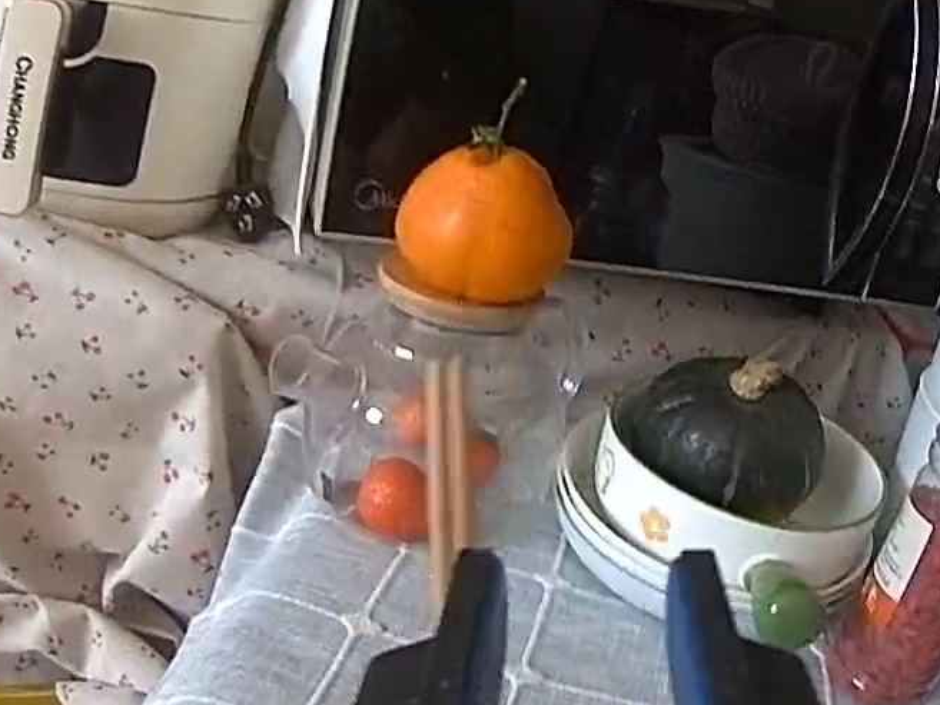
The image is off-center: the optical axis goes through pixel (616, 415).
(1) Give the 3D coordinates of the squash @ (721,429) relative to the camera origin, in centimetres, with the axis convention x right, y down, z forward.
Solution: [6.5, 3.4, 41.3]
(2) Relative to the camera, what is the 3D location of the long handle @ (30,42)? Give three values in centimetres along the axes x right, y down, z forward.
Solution: [-27.9, -15.9, 36.0]
